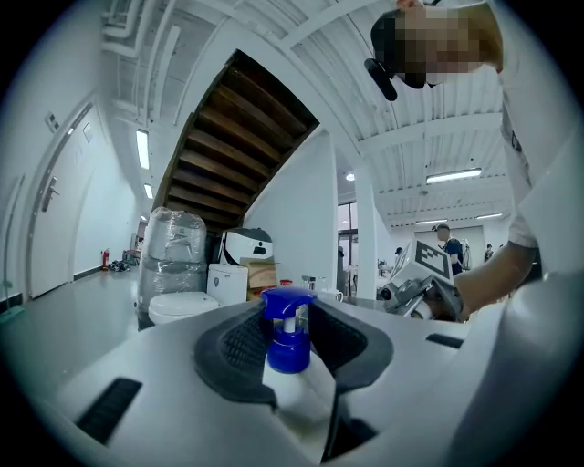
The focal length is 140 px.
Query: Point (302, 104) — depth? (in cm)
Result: 128.2
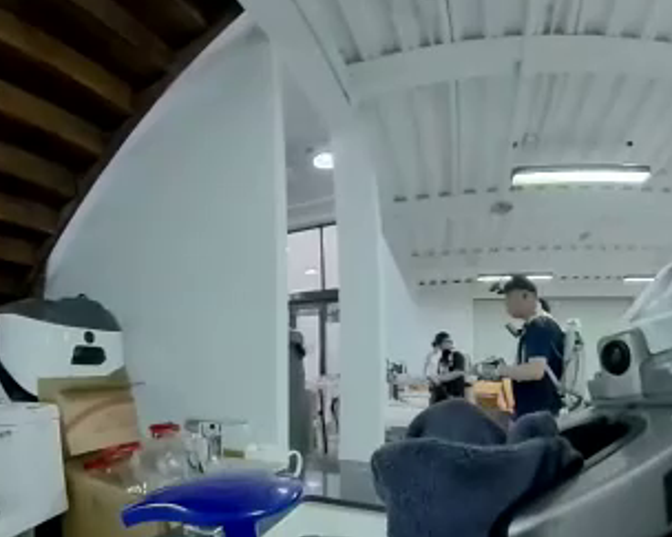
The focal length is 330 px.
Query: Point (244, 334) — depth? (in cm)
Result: 119.3
